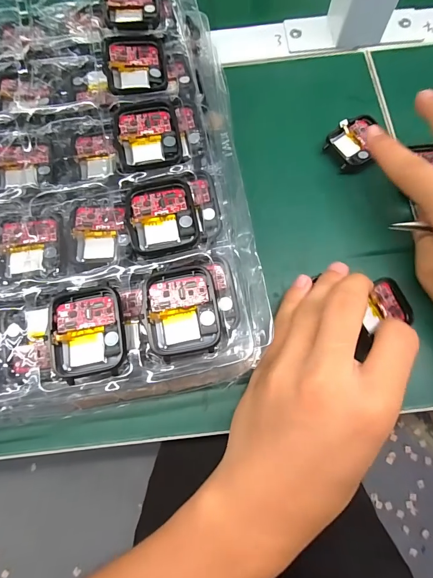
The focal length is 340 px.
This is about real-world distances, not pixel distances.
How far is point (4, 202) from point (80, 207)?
4.2 cm

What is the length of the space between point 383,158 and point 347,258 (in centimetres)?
7.1

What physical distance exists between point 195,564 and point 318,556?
201mm

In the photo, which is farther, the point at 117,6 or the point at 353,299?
the point at 117,6

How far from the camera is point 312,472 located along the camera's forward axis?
15.8 cm

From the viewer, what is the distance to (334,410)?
0.159 m

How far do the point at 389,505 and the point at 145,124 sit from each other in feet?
3.330

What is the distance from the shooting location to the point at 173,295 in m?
0.176

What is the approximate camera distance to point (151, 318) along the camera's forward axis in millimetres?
174

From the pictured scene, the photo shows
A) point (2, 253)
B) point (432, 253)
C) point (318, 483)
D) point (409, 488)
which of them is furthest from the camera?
point (409, 488)

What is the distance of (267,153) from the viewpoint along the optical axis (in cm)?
26.8

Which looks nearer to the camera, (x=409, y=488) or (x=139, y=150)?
(x=139, y=150)

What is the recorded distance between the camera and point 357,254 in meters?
0.250

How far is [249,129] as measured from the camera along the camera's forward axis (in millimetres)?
272

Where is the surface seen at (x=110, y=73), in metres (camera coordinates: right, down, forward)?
(-0.068, -0.138, 0.215)

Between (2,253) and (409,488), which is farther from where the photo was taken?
(409,488)

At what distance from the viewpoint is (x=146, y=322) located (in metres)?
0.171

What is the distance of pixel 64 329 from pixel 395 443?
3.206 feet

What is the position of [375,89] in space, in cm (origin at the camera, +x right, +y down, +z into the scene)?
(13.5, -16.9, 28.6)

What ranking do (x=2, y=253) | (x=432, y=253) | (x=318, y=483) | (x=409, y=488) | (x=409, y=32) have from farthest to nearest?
(x=409, y=488) → (x=409, y=32) → (x=432, y=253) → (x=2, y=253) → (x=318, y=483)

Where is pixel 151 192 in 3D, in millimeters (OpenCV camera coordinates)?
(-38, -56, 194)

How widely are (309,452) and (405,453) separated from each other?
91.5 cm

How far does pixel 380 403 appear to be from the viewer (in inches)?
6.09
